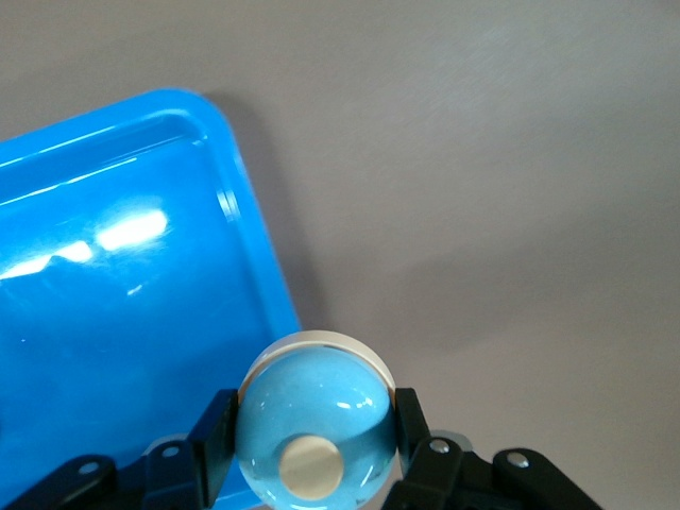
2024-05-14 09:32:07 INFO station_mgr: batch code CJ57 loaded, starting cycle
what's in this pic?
A black two-finger gripper has a glossy light-blue rounded object with a cream rim and cream spot between its fingers, next to a bright blue tray on a plain greyish surface.
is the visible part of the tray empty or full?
The part of it in view is empty.
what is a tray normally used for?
Holding or carrying things
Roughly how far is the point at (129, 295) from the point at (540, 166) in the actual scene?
28.4 cm
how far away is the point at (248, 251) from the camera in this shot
24.1 cm
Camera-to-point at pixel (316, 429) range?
12.8 cm
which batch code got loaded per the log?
CJ57
